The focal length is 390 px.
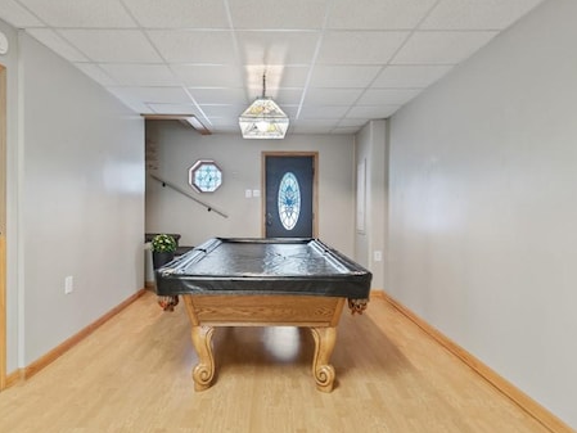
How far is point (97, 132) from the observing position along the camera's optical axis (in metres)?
3.38

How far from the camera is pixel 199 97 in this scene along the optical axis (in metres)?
3.82

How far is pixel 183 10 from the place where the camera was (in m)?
2.07

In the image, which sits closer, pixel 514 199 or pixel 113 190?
pixel 514 199

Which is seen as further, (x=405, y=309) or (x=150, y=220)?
(x=150, y=220)

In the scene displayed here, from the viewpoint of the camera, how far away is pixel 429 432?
6.51ft

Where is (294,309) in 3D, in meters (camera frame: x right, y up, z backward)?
(0.03, -0.55, -2.32)

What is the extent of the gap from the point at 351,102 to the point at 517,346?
2683mm

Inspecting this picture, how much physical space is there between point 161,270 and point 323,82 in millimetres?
2177

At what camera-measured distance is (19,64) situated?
7.64 ft

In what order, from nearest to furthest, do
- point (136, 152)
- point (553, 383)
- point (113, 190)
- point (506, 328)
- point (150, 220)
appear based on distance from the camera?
point (553, 383) → point (506, 328) → point (113, 190) → point (136, 152) → point (150, 220)

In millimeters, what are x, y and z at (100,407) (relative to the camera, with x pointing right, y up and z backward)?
(-1046, -1062, -2093)

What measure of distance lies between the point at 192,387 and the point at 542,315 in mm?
2019

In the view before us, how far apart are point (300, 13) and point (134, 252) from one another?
3373 millimetres

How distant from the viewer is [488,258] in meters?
2.61

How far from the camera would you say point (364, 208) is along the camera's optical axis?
5.29 m

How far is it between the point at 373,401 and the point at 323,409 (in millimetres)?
310

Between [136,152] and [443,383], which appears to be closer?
[443,383]

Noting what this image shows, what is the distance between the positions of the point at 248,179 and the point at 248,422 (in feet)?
14.1

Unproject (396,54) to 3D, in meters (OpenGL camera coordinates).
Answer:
(0.76, 1.15, -2.77)

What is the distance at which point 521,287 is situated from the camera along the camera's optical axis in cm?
230

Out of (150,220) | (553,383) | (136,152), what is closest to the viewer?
(553,383)

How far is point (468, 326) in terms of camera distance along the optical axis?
2876 millimetres
